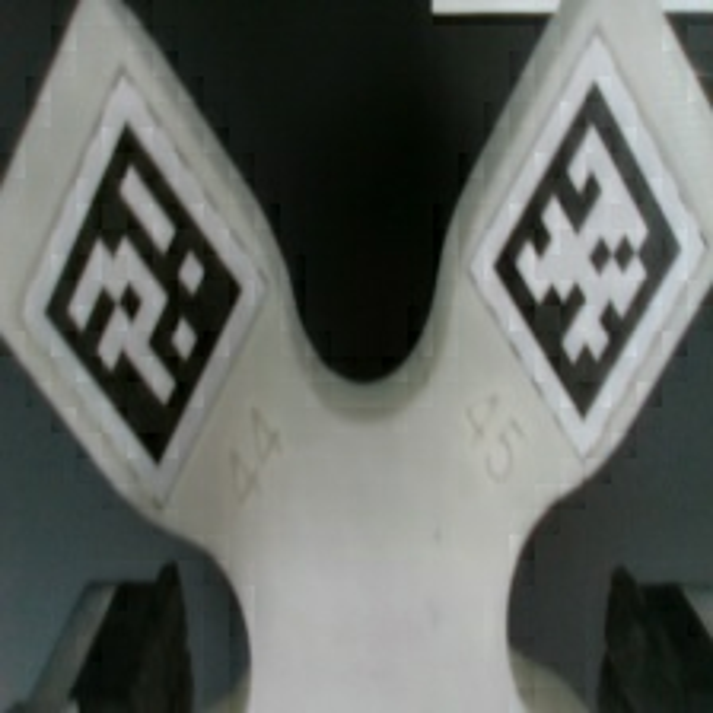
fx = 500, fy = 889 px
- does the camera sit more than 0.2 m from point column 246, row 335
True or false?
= False
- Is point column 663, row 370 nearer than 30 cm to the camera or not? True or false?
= True
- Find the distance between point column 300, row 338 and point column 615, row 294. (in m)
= 0.048
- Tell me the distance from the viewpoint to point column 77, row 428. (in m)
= 0.075
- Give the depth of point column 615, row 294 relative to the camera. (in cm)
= 7.4
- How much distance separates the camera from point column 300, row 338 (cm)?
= 8.1
